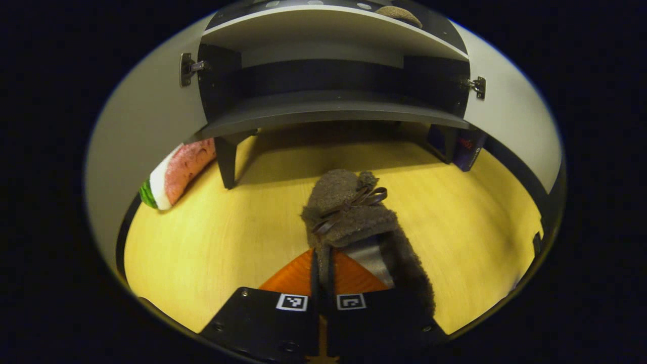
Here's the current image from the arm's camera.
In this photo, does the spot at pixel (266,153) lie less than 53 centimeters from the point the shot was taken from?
Yes

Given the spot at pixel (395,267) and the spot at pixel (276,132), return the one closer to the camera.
The spot at pixel (395,267)

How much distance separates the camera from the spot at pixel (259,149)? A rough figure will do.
Roughly 37 centimeters

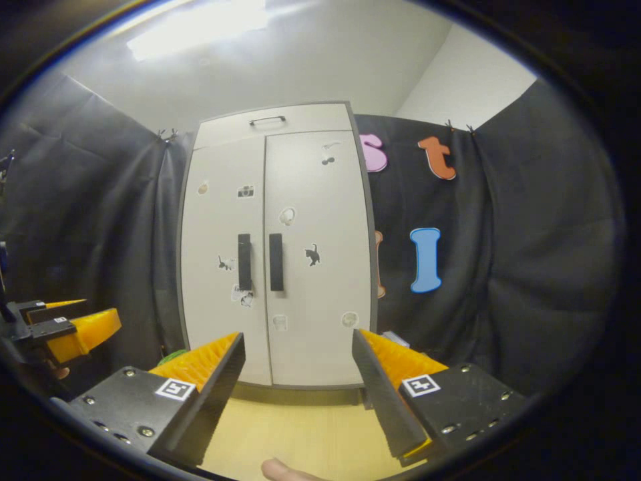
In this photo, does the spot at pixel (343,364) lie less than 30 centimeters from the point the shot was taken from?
No

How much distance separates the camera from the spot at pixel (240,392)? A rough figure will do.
Roughly 52 centimeters

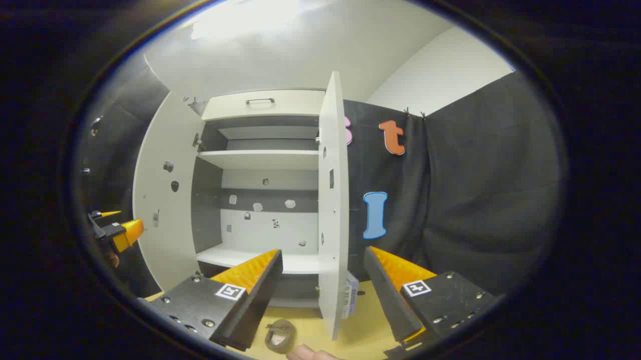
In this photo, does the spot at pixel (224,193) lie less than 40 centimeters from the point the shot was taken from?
No

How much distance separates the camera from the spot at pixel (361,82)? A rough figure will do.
Roughly 171 centimeters

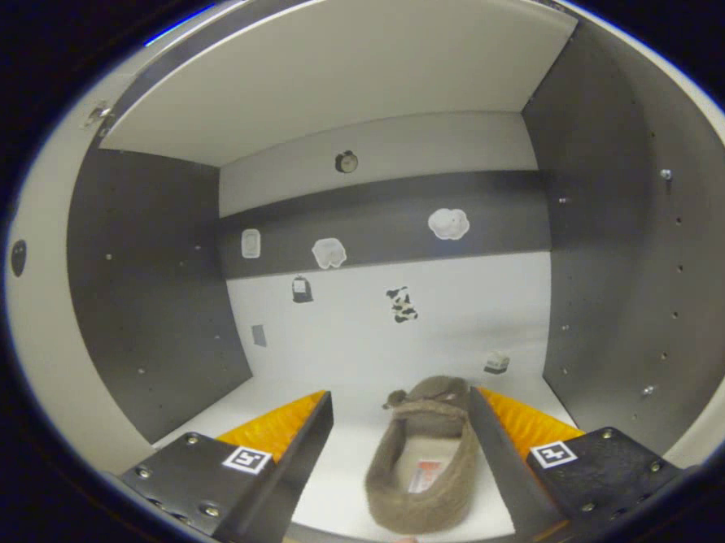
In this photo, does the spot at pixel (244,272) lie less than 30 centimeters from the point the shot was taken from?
No

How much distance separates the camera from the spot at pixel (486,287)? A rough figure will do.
Roughly 30 centimeters

